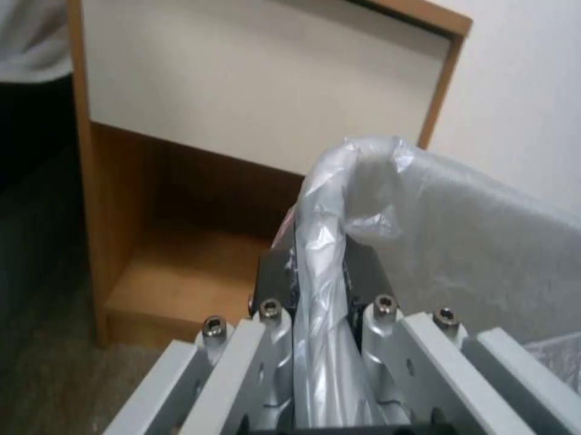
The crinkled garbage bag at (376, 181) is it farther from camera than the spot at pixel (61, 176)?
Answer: no
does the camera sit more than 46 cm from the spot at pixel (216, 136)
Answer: no
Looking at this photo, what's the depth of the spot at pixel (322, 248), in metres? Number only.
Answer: 0.119
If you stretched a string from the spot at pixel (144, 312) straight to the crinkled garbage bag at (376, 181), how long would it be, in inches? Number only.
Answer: 16.4
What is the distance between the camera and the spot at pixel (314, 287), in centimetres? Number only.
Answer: 11.0
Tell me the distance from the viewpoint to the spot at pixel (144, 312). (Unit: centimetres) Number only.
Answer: 45.3
